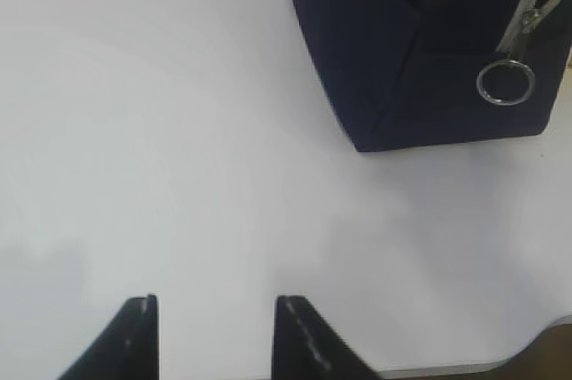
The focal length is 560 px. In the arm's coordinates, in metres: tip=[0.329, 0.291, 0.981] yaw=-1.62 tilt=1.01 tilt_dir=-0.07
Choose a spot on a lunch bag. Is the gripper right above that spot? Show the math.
Lunch bag: pixel (412, 34)
Spot straight below the gripper: below the picture
Offset right in the picture ~ 0.117 m
Offset up in the picture ~ 0.220 m
Picture right, in the arm's axes = (cos(yaw), sin(yaw)) = (cos(-1.62), sin(-1.62)) = (-0.049, -0.999)
Picture up, in the arm's axes = (-sin(yaw), cos(yaw)) = (0.999, -0.049)
Move = offset right * picture right + offset up * picture up = 0.117 * (-0.049, -0.999) + 0.220 * (0.999, -0.049) = (0.214, -0.128) m
Goal = tip + move = (0.329, 0.291) + (0.214, -0.128) = (0.543, 0.163) m
Length of the move = sqrt(0.214**2 + (-0.128)**2) = 0.249 m
Lined up (within 0.02 m)? 0.249 >= 0.02, so no
